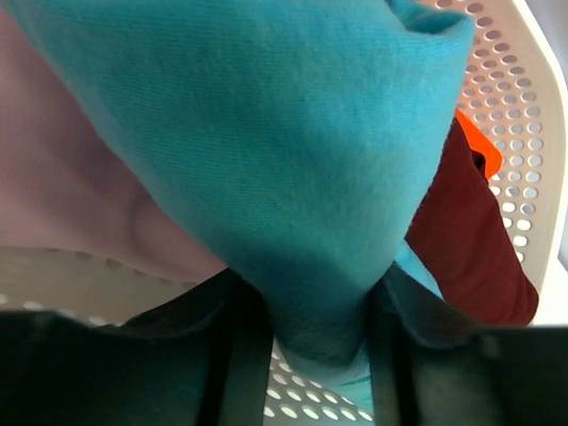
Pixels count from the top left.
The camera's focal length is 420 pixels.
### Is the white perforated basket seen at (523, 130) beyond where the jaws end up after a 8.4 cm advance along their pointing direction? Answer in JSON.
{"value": true}

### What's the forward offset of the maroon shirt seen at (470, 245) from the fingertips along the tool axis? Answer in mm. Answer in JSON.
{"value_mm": 33}

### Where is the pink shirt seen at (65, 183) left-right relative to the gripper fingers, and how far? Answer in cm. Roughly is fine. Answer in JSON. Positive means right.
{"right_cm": -8}

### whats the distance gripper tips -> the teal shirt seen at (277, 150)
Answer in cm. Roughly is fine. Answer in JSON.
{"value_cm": 8}

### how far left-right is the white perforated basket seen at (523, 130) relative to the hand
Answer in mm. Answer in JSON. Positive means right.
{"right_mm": 132}

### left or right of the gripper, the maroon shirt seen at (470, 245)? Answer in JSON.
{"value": "right"}

